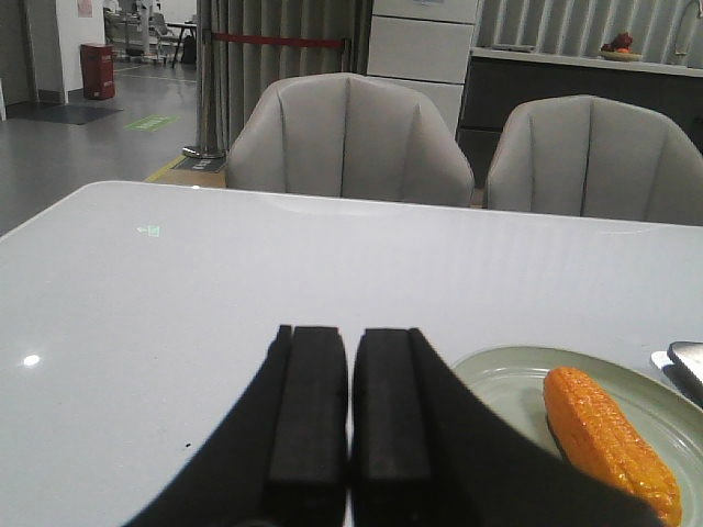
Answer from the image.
does the camera sit more than 200 cm from the spot at x=401, y=113
(1) No
(2) Yes
(1) No
What's the camera's distance to the spot at x=64, y=432?
(1) 18 cm
(2) 9 cm
(3) 35 cm
(3) 35 cm
Which object lies further away from the lens, the spot at x=12, y=470 or the spot at x=540, y=505?
(1) the spot at x=540, y=505
(2) the spot at x=12, y=470
(2) the spot at x=12, y=470
Need to know how much deeper the spot at x=461, y=186 is than the spot at x=497, y=366.
(1) 132 cm
(2) 63 cm
(2) 63 cm
Estimate, in the real 3D scene, the distance from the spot at x=540, y=505 to the spot at x=497, y=366.
(1) 80 cm
(2) 38 cm
(2) 38 cm
I need the actual distance from the spot at x=401, y=113 to the spot at x=486, y=358, not the on-screen one.
(1) 282 cm
(2) 79 cm
(3) 120 cm
(4) 184 cm
(2) 79 cm
For this image, is the spot at x=486, y=358 less than 100 cm away from the camera?
(1) Yes
(2) No
(1) Yes
I'd like to know the distance between the spot at x=461, y=186 and the spot at x=64, y=432.
(1) 84 cm
(2) 38 cm
(3) 25 cm
(4) 56 cm
(1) 84 cm
